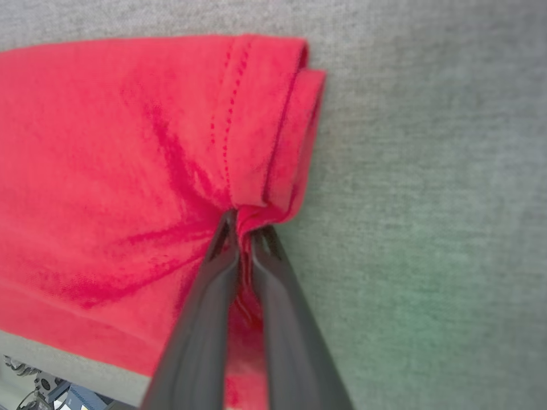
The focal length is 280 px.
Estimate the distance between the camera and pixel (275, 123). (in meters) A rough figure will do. The distance between the lens and pixel (275, 123) is 0.08 metres.
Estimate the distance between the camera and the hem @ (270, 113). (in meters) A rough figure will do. The distance between the lens and the hem @ (270, 113) is 0.08 metres.
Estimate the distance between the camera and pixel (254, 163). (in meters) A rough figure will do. The distance between the lens and pixel (254, 163) is 0.08 metres.
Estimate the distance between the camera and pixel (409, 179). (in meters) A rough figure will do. The distance between the lens and pixel (409, 179) is 0.08 metres.
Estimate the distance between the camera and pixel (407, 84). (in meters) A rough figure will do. The distance between the lens and pixel (407, 84) is 0.08 metres.
